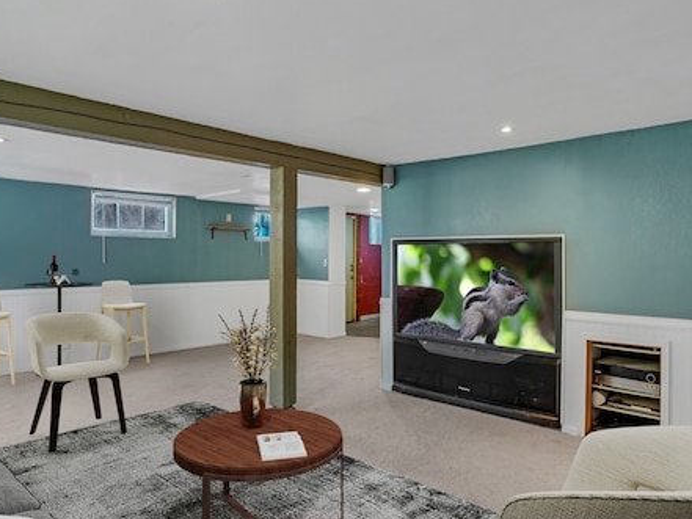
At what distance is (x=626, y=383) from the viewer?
3422 mm

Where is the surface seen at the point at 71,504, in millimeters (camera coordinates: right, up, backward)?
(-1448, -1293, -2573)

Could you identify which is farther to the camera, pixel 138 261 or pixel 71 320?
pixel 138 261

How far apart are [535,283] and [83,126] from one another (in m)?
3.36

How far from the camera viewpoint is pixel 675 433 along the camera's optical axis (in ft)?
5.19

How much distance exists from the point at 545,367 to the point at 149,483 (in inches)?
114

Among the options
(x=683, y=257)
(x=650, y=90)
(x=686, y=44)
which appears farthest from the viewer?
(x=683, y=257)

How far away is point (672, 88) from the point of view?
2.69 meters

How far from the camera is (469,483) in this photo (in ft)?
9.19

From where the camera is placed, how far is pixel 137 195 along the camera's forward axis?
6758 millimetres

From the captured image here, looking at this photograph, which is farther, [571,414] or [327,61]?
[571,414]

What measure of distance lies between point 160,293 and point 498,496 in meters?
5.53

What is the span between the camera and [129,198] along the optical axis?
6.72 meters

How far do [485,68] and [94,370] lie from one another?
3.22 metres

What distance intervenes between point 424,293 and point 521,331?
0.99 meters

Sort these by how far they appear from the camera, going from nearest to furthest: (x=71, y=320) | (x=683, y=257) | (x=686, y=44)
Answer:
(x=686, y=44), (x=683, y=257), (x=71, y=320)

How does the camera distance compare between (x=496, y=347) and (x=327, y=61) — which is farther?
(x=496, y=347)

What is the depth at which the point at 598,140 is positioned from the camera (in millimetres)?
3672

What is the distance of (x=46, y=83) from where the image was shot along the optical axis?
9.03 feet

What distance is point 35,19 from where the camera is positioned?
79.1 inches

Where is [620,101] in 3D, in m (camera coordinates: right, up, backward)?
(1.62, 0.93, -2.92)

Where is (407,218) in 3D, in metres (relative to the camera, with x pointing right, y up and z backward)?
(0.62, 0.40, -4.93)

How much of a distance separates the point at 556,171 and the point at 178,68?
9.41ft
